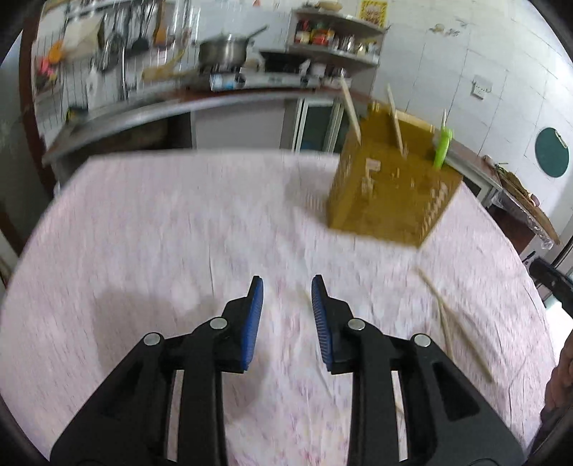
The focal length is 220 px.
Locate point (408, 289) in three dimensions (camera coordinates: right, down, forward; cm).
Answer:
(15.4, 7.6, 24.0)

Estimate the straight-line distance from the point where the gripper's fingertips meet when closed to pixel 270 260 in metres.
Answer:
0.113

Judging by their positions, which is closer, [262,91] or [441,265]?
[441,265]

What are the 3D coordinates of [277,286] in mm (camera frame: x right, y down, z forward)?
(-9, 58, 221)

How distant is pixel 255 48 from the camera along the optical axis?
115.9cm

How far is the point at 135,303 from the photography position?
0.175m

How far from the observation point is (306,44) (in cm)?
124.7

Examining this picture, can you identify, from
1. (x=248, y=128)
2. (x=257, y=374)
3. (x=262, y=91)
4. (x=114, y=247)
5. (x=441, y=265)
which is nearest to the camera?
(x=257, y=374)

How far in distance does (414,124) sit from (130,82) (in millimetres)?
1239

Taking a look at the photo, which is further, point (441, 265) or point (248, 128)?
point (248, 128)

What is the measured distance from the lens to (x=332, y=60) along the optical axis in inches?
57.40

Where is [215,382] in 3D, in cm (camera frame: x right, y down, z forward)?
(-2.1, 4.6, 5.2)

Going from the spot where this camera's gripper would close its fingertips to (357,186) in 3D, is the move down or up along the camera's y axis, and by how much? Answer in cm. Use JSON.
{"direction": "up", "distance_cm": 8.4}

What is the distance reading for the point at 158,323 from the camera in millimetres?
167

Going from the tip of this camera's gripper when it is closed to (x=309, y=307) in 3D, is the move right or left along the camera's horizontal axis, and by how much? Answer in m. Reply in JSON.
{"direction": "right", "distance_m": 0.023}

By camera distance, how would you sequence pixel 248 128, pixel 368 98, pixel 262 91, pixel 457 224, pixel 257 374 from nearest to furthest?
1. pixel 257 374
2. pixel 457 224
3. pixel 262 91
4. pixel 248 128
5. pixel 368 98

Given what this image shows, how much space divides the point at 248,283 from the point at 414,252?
0.242m

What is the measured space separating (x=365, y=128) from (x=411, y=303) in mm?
232

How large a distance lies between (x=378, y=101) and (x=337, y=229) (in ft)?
5.443

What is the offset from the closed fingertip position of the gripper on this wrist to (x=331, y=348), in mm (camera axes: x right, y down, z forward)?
(17, 9, -60)

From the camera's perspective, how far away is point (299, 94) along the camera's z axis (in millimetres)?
1009

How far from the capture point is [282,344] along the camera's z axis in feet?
0.589

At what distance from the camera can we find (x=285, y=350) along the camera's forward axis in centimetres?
17.6

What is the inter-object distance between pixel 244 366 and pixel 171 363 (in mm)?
28

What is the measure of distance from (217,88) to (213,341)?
972 mm

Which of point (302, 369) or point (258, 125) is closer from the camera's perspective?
point (302, 369)

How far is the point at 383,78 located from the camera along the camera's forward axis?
4.441ft
